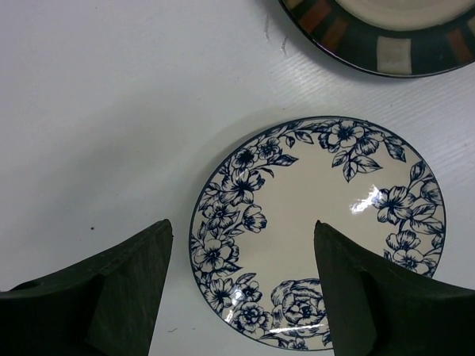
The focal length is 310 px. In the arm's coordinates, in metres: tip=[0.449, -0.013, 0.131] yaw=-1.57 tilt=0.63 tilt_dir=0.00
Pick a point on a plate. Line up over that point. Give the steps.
Plate: at (339, 170)
Going straight down, the gripper lands at: (247, 182)
Gap right in the picture ~ 0.076 m
Gap up in the picture ~ 0.008 m
Picture right, in the arm's axes = (cos(yaw), sin(yaw)) = (cos(-1.57), sin(-1.57)) = (0.001, -1.000)
Picture up, in the arm's axes = (-sin(yaw), cos(yaw)) = (1.000, 0.001)
Move = gap right * picture right + gap up * picture up = 0.076 * (0.001, -1.000) + 0.008 * (1.000, 0.001) = (0.008, -0.076) m
New position = tip + move = (0.449, -0.013) + (0.008, -0.076) = (0.457, -0.089) m
Length of the move = sqrt(0.008**2 + (-0.076)**2) = 0.076 m
Lined up to begin with (within 0.02 m)? 0.076 >= 0.02, so no
